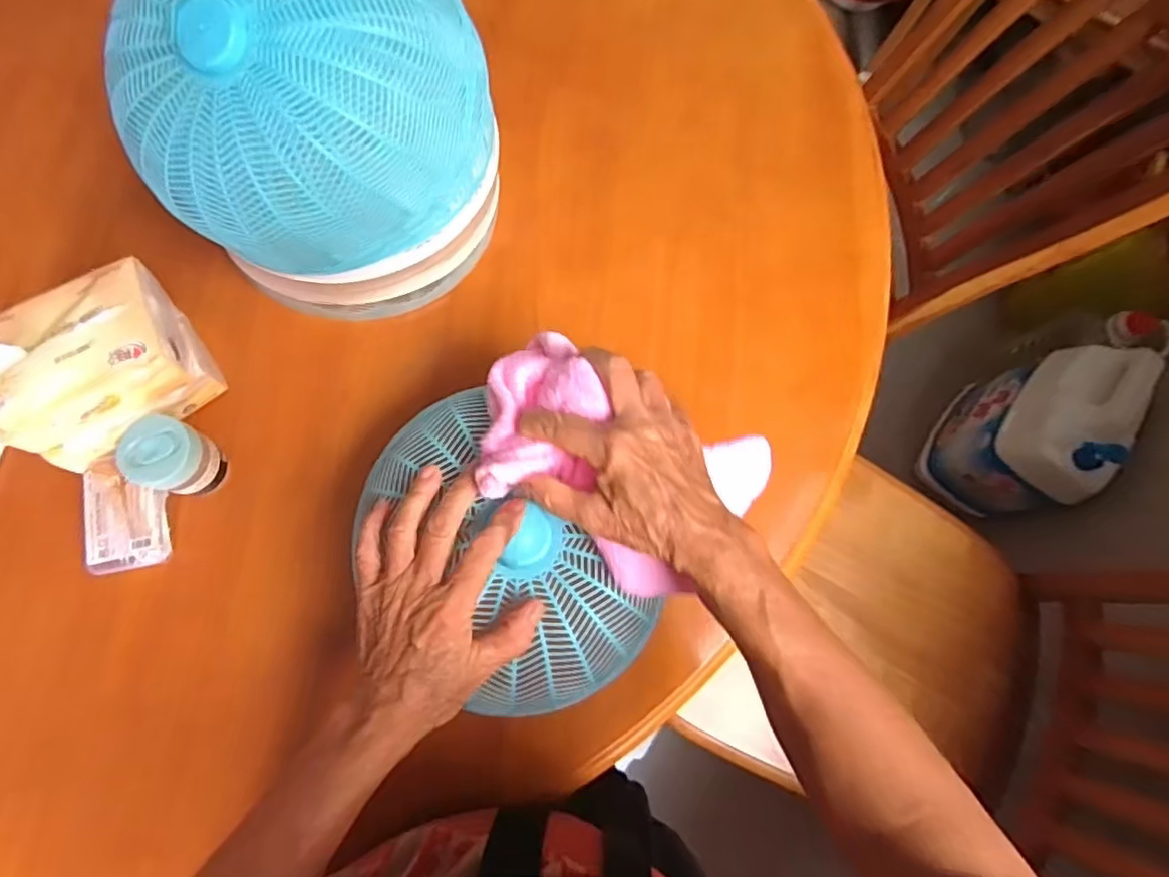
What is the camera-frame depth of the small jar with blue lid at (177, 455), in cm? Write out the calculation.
Opposite edges: (114, 460), (226, 460)
True size across the line of sight ≈ 8.2 cm
Size in pixels = 226 - 114 = 112 px
Focal length ≈ 630 px
Distance from the camera = focal length · true size / size in pixels = 630 · 8.2 / 112 = 46.1 cm
